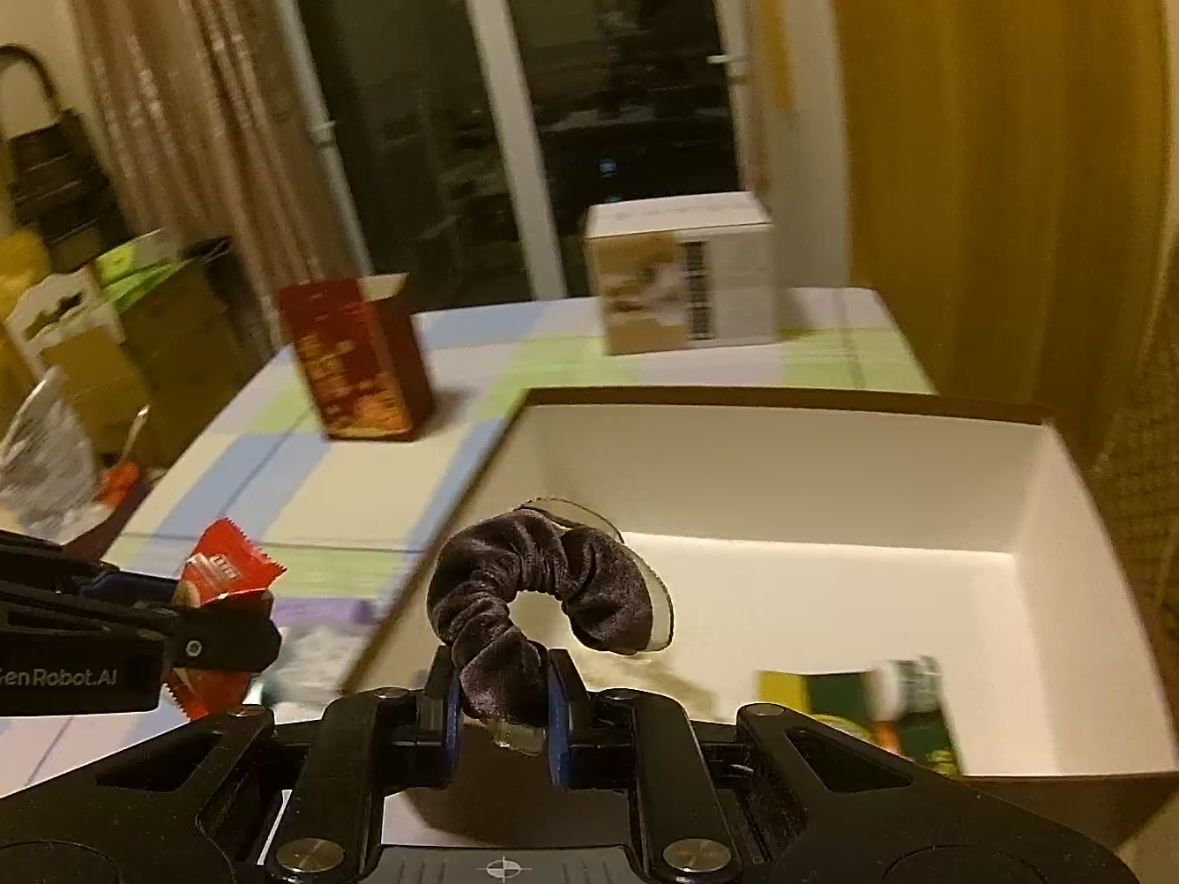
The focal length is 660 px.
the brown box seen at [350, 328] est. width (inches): 4.5
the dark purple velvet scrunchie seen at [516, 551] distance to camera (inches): 5.5
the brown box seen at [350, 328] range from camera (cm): 55.4
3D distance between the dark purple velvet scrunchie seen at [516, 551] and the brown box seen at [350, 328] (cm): 46.8
